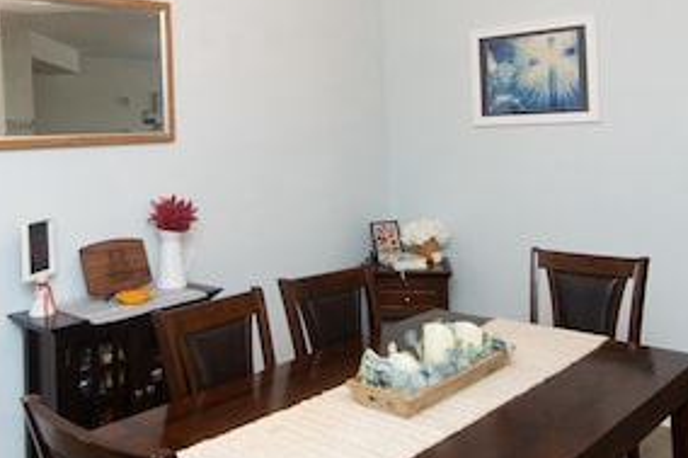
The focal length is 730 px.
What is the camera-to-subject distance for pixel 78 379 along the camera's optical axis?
2581 mm

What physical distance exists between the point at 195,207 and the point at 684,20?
232 centimetres

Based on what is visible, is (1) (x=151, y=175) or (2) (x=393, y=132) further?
(2) (x=393, y=132)

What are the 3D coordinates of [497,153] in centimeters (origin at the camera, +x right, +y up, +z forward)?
(79, 41, 396)

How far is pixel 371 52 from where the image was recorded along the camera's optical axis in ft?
13.8

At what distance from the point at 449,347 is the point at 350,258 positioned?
209 cm

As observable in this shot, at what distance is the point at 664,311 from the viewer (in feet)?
11.8

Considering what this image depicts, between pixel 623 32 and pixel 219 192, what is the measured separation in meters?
2.03

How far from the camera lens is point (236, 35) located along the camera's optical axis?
11.1ft

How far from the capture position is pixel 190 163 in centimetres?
324

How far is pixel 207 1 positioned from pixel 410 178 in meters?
1.65

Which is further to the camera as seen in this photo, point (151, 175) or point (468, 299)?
point (468, 299)

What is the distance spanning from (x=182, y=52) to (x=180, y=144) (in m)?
0.41

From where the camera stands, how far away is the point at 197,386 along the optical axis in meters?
2.09

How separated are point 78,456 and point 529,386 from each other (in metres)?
1.24

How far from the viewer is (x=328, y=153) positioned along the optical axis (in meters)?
3.95

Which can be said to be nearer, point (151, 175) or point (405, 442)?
point (405, 442)

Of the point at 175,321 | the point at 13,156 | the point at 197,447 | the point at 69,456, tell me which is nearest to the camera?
the point at 69,456

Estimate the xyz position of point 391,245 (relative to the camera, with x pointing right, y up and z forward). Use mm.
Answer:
(243, -74, 4162)

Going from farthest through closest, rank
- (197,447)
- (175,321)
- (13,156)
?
(13,156) > (175,321) > (197,447)

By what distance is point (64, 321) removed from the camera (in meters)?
2.58

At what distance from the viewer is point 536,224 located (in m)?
3.89

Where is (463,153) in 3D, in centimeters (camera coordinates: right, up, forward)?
(64, 43, 408)
